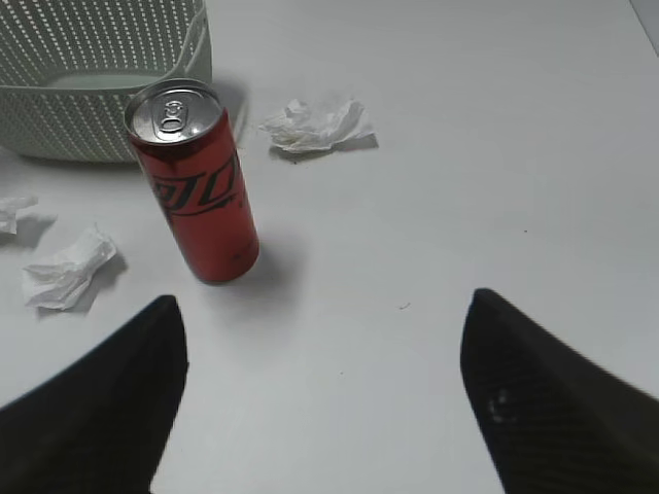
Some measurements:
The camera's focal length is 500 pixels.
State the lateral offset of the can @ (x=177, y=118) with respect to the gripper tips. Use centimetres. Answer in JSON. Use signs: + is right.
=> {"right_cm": -7.9}
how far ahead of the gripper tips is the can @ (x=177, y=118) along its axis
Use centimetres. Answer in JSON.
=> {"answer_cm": 18.3}
